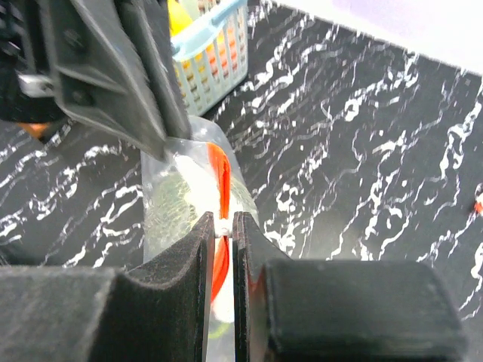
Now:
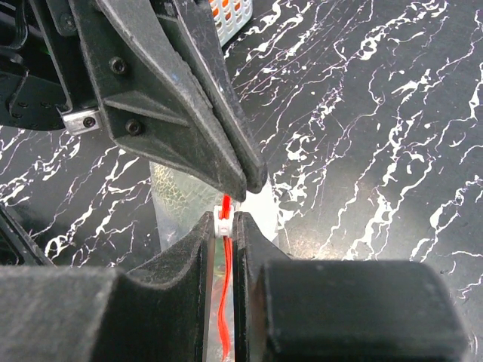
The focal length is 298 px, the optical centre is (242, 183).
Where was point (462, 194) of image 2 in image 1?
[436, 248]
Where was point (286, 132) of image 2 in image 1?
[276, 183]
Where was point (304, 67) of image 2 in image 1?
[294, 123]
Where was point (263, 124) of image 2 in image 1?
[255, 175]
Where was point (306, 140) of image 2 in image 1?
[294, 192]
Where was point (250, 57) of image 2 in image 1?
[244, 111]
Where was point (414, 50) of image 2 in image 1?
[391, 114]
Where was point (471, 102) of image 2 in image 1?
[441, 163]
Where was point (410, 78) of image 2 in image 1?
[388, 138]
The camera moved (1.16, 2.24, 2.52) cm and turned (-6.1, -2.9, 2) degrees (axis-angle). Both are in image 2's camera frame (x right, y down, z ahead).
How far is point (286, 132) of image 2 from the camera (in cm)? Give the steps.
In image 1: (276, 183)
Lens distortion: small
Corrected for the turn = (276, 183) rotated by (6.1, 2.9, -2) degrees = (291, 150)
Shift in y = 150 - 132 = 18 px
Pixels from centre = 150 - 183 = -33 px
Depth = (focal length · move down - pixels from centre · move ahead) / shift = (298 · 2.24 - (-33) · 2.52) / 18 = (667.52 - (-83.16)) / 18 = 750.68 / 18 = 41.7 cm
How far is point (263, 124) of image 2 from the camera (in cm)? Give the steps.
In image 1: (255, 175)
Lens distortion: small
Corrected for the turn = (255, 175) rotated by (6.1, 2.9, -2) degrees = (269, 142)
Shift in y = 142 - 124 = 18 px
Pixels from centre = 142 - 183 = -41 px
Depth = (focal length · move down - pixels from centre · move ahead) / shift = (298 · 2.24 - (-41) · 2.52) / 18 = (667.52 - (-103.32)) / 18 = 770.84 / 18 = 42.8 cm
